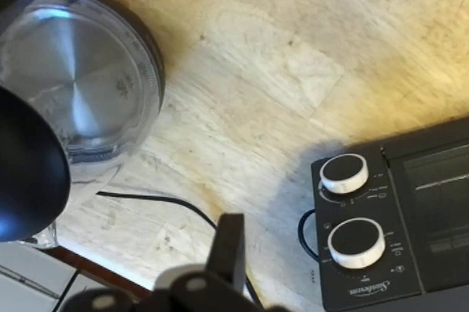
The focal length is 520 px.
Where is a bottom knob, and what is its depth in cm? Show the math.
Pixel: (345, 172)
Edges: (320, 180), (367, 168)
Apparent span = sqrt((367 - 320)^2 + (180 - 168)^2) = 49 px
Physical span: about 4.5 cm
Distance from the camera = focal length * physical span / apparent span = 520 * 4.5 / 49 = 47.8 cm
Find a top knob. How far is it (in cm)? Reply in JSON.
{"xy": [356, 243], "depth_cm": 40.9}
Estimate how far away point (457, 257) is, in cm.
37.4
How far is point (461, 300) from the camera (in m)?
0.36
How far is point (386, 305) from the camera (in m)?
0.37
